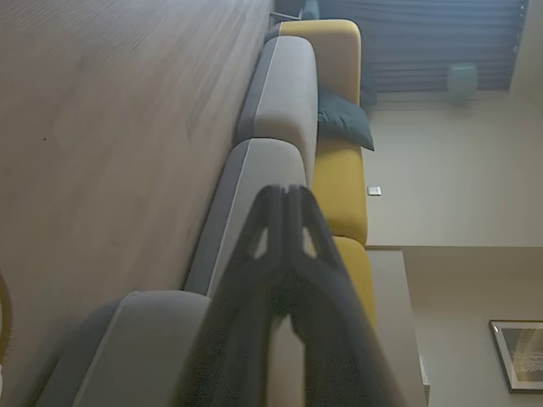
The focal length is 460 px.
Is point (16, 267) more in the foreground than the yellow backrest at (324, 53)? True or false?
True
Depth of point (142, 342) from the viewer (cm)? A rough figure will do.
Roughly 76 centimetres from the viewpoint.
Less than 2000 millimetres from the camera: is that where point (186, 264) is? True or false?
True
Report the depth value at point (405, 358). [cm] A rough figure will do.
Point (405, 358) sits about 209 centimetres away.
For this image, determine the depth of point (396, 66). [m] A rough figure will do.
Somewhere near 3.69 metres.
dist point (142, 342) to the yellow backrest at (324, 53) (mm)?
I'd say 2503 millimetres.
